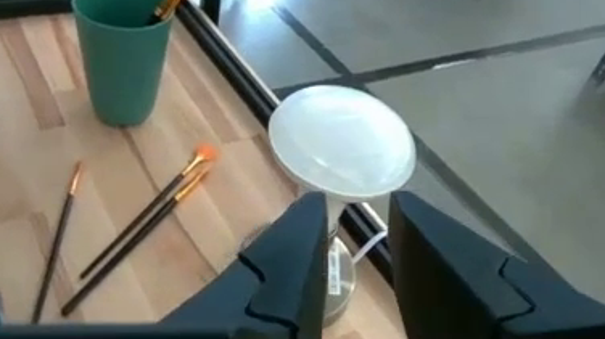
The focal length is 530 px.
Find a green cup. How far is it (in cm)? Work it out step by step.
Pixel: (123, 44)
Edges: (84, 59), (166, 43)
Span in pixels = √((166 - 84)² + (59 - 43)²) = 84 px
Actual span ≈ 7.8 cm
Distance from the camera = focal length × actual span / span in pixels = 530 × 7.8 / 84 = 49.2 cm
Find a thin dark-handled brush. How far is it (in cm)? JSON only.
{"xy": [76, 175], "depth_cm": 45.9}
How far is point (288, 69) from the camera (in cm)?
222.3
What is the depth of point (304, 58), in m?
2.32
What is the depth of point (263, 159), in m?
0.53
